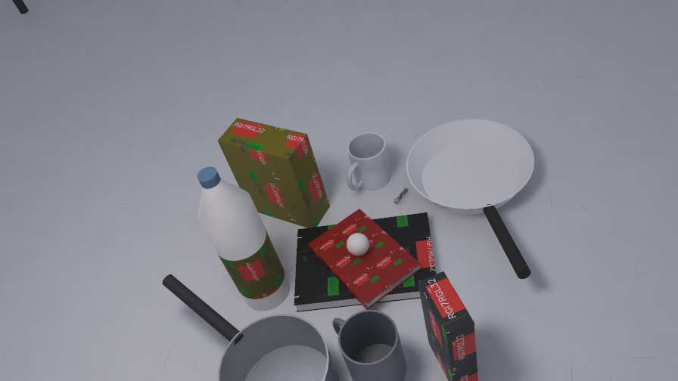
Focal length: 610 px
### Tell me how much more distant the spot at (x=450, y=140) is than the ball seen at (x=357, y=244). I need it in metres. Round it. Tell me briefly.
I'd say 0.21 m.

### Which is farther from the spot the photo was taken from, the bottle seen at (x=241, y=242) or the spot at (x=297, y=219)? Tell me briefly.
I think the spot at (x=297, y=219).

### Find the distance between the bottle seen at (x=241, y=242) and the spot at (x=358, y=242). I need it in metres. Round it. Tell me briefly.
Somewhere around 0.21 m.

